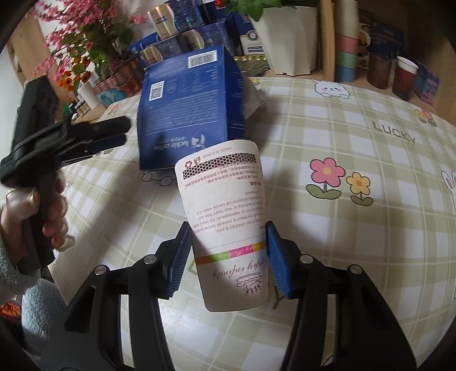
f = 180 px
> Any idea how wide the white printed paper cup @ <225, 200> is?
4.6 centimeters.
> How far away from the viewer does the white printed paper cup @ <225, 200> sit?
10.6 centimeters.
